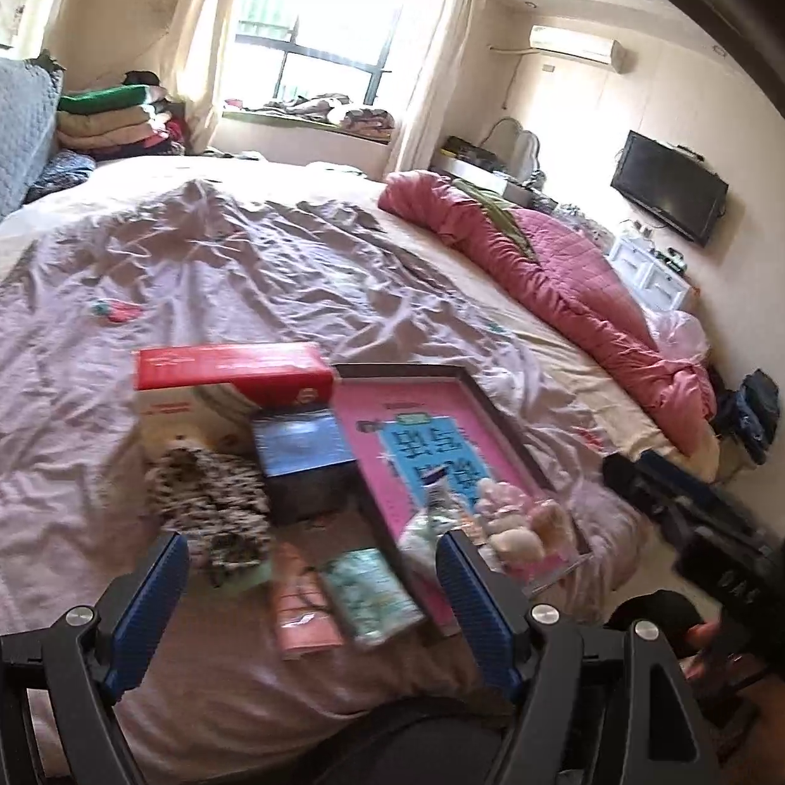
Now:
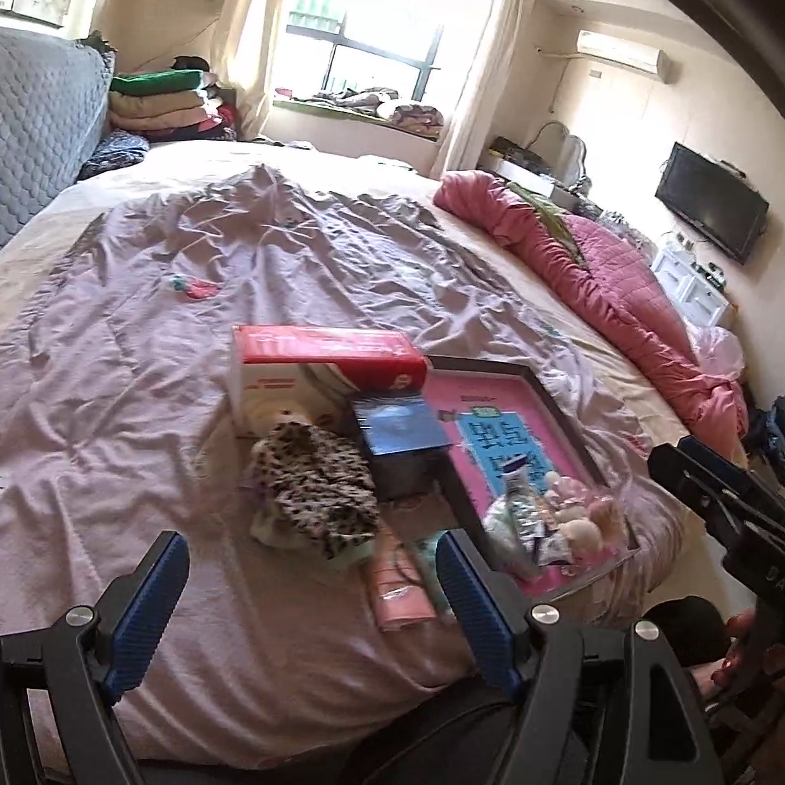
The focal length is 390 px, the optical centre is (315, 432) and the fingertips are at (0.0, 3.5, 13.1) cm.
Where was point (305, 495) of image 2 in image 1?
[189, 523]
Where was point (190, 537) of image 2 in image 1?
[96, 566]
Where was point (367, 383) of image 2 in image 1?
[268, 401]
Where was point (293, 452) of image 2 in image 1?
[183, 479]
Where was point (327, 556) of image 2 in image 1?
[214, 585]
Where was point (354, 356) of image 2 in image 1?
[252, 374]
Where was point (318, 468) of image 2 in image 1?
[207, 494]
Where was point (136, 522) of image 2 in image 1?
[46, 553]
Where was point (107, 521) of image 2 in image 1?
[21, 552]
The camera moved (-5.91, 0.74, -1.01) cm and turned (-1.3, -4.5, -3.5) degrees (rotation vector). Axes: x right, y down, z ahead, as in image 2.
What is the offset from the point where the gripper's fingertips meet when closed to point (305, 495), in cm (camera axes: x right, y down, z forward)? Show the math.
In image 1: (189, 523)
Lens distortion: too large to triangulate
Estimated depth ≈ 25.4 cm
Right of the camera = (x − centre x) × depth / focal length = (305 − 315) × 25.4 / 390 = -0.7 cm
Down from the camera = (y − centre y) × depth / focal length = (495 − 432) × 25.4 / 390 = 4.1 cm
From the fingertips = (right, down, depth) − fingertips = (-0.7, 4.1, 25.4) − (0.0, 3.5, 13.1) = (-0.7, 0.6, 12.3) cm
Between the fingers? no
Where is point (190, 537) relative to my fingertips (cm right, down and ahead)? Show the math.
In image 1: (96, 566)
Lens distortion: too large to triangulate
Estimated depth ≈ 27.2 cm
Right of the camera ≈ -9.3 cm
Down from the camera ≈ 7.8 cm
From the fingertips = (right, down, depth) − fingertips = (-9.3, 7.8, 27.2) − (0.0, 3.5, 13.1) = (-9.3, 4.3, 14.1) cm
Between the fingers? no
